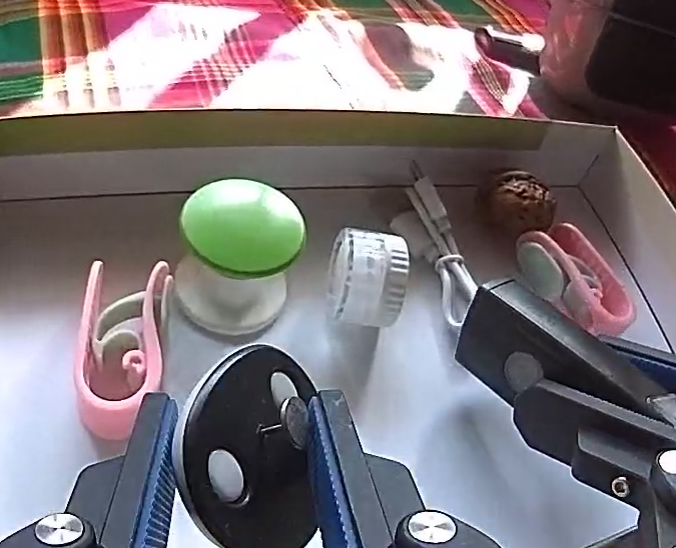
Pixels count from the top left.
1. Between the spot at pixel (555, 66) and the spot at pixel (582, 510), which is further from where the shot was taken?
I think the spot at pixel (555, 66).
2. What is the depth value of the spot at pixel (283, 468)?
113 millimetres or so.
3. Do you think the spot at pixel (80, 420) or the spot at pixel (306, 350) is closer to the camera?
Closer: the spot at pixel (80, 420)
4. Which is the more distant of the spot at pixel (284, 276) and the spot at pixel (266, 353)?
The spot at pixel (284, 276), it's more distant.
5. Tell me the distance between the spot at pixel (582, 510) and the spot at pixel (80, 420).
The distance is about 145 millimetres.
